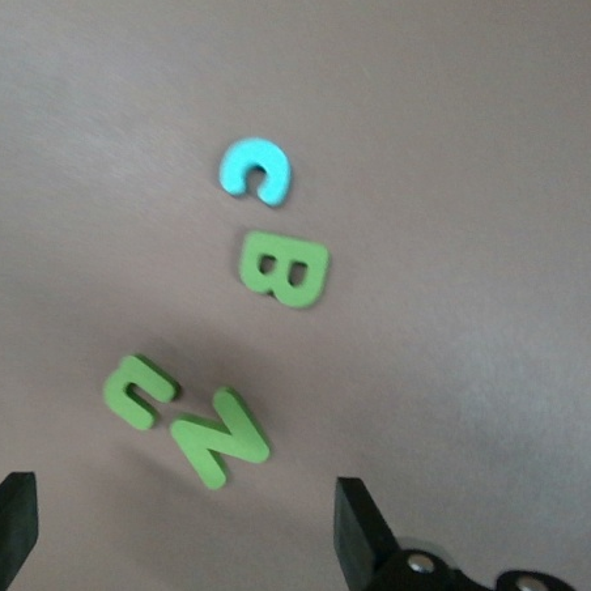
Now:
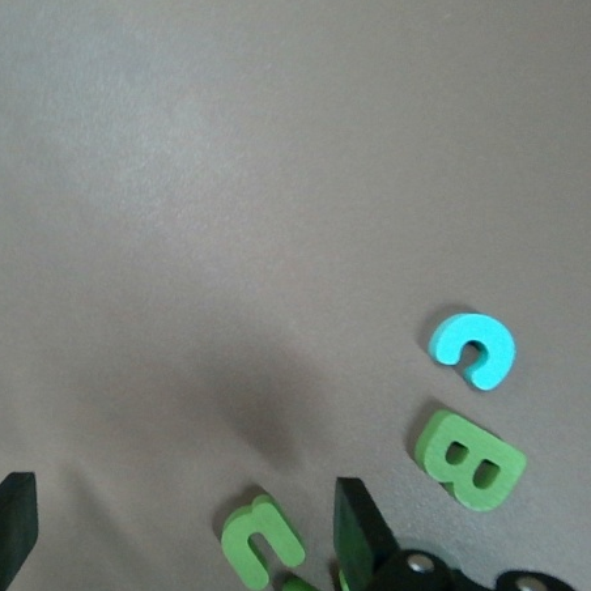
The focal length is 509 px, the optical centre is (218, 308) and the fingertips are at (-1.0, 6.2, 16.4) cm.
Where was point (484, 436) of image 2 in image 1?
[286, 241]
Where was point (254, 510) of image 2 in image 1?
[121, 365]
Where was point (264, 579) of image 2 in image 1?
[148, 419]
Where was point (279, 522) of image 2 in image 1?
[144, 368]
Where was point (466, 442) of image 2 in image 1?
[272, 250]
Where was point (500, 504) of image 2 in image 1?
[316, 294]
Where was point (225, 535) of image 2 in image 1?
[104, 392]
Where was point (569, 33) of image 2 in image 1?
out of view
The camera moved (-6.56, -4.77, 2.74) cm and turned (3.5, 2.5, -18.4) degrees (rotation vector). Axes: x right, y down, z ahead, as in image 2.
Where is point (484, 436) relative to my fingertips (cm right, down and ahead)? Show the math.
Same point in image 1: (286, 241)
Lens distortion: small
Corrected for the turn = (286, 241) rotated by (-3.5, -2.5, 18.4) degrees = (276, 293)
Disparity in x = 276 - 484 = -208 px
Pixels from centre = 276 - 218 = 58 px
Depth = (focal length * move right - pixels from centre * move ahead) / disparity = (509 * (-6.56) - 58 * 2.74) / (-208) = (-3339.04 - 158.92) / (-208) = -3497.96 / (-208) = 16.8 cm
Right of the camera = (x - centre x) * depth / focal length = (484 - 218) * 16.8 / 509 = 8.8 cm
Down from the camera = (y - centre y) * depth / focal length = (436 - 308) * 16.8 / 509 = 4.2 cm
From the fingertips = (right, down, depth) - fingertips = (8.8, 4.2, 16.8) - (-1.0, 6.2, 16.4) = (9.8, -2.0, 0.4) cm
Between the fingers? no
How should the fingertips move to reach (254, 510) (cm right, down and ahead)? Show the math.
Same point in image 1: (121, 365)
Lens distortion: small
Corrected for the turn = (121, 365) rotated by (-3.5, -2.5, 18.4) degrees = (79, 359)
Disparity in x = 79 - 254 = -175 px
Pixels from centre = 79 - 218 = -139 px
Depth = (focal length * move right - pixels from centre * move ahead) / disparity = (509 * (-6.56) - (-139) * 2.74) / (-175) = (-3339.04 - (-380.86)) / (-175) = -2958.18 / (-175) = 16.9 cm
Right of the camera = (x - centre x) * depth / focal length = (254 - 218) * 16.9 / 509 = 1.2 cm
Down from the camera = (y - centre y) * depth / focal length = (510 - 308) * 16.9 / 509 = 6.7 cm
From the fingertips = (right, down, depth) - fingertips = (1.2, 6.7, 16.9) - (-1.0, 6.2, 16.4) = (2.2, 0.5, 0.5) cm
Between the fingers? maybe
